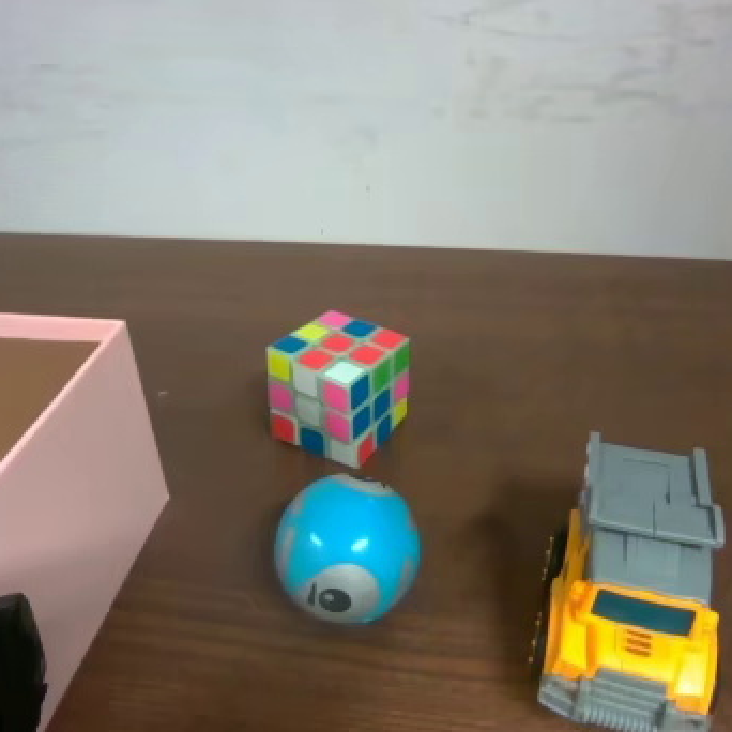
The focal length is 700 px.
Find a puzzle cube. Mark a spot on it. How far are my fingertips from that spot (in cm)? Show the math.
Where the fingertips would meet: pixel (375, 633), depth ≈ 9.5 cm
Puzzle cube: pixel (343, 358), depth ≈ 35.6 cm
Ahead = object depth - fingertip depth = 35.6 - 9.5 = 26.1 cm
Right of the fingertips ≈ -1.7 cm
Down from the fingertips ≈ -4.5 cm
Distance = sqrt(ahead^2 + right^2 + down^2) = sqrt(26.1^2 + (-1.7)^2 + (-4.5)^2) = 26.5 cm
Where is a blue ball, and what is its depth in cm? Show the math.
Location: (347, 544)
Opposite edges: (346, 476), (346, 621)
Size in the image = 621 - 476 = 145 px
True size ≈ 5.5 cm
Depth = focal length * true size / size in the image = 700 * 5.5 / 145 = 26.6 cm
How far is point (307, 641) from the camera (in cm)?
28.5
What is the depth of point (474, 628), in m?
0.289
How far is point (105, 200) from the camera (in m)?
0.622
